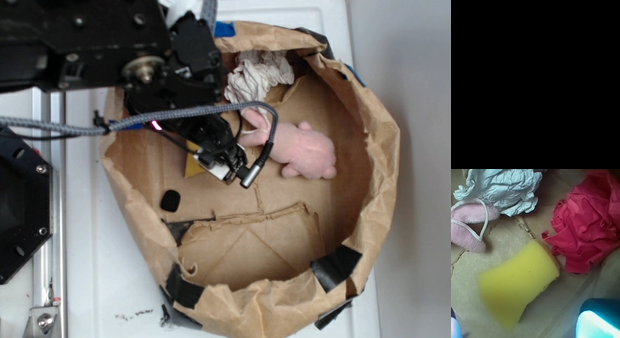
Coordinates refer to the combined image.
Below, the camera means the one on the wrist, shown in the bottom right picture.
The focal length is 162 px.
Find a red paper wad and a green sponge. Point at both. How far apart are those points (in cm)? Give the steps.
Red paper wad: at (592, 228), depth ~ 9.5 cm
Green sponge: at (517, 281), depth ~ 9.9 cm
Difference across the image ~ 5.5 cm
Depth difference = 9.9 - 9.5 = 0.4 cm
Distance = sqrt(difference across the image**2 + depth difference**2) = sqrt(5.5**2 + 0.4**2) = 5.5 cm
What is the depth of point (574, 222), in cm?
9.5
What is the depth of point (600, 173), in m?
0.083
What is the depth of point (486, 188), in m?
0.092
